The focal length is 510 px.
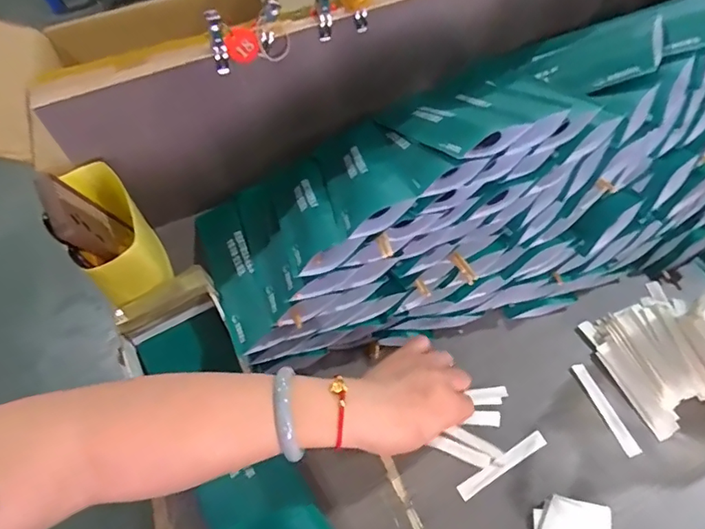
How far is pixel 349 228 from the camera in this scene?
1.421 ft

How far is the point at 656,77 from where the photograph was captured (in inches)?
17.49

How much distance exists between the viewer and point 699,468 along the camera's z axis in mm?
432

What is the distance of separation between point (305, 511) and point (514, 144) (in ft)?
1.179

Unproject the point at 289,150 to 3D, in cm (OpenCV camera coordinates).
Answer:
(-8.2, -14.9, 66.4)

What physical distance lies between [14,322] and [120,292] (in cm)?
130.6

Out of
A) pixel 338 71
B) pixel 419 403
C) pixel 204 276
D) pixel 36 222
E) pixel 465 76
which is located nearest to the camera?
pixel 419 403

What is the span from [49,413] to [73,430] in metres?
0.021

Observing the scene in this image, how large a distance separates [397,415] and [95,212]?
368mm

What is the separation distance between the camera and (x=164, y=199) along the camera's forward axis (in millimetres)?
685

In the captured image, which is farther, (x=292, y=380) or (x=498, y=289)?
(x=498, y=289)

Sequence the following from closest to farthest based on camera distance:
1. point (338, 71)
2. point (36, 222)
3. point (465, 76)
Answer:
point (338, 71) < point (465, 76) < point (36, 222)

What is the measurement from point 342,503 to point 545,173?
0.342 metres

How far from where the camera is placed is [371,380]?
0.406 m

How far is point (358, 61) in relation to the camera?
0.594 meters

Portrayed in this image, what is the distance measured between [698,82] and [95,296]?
157.8cm

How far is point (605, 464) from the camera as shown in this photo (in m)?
0.442

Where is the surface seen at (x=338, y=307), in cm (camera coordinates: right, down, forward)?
(-1.2, 4.0, 46.6)

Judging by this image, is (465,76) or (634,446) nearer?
(634,446)

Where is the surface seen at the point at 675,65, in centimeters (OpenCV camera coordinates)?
(28.8, -17.8, 43.8)

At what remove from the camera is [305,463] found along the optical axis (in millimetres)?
450

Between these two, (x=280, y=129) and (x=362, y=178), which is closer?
(x=362, y=178)

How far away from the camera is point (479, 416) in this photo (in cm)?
47.5
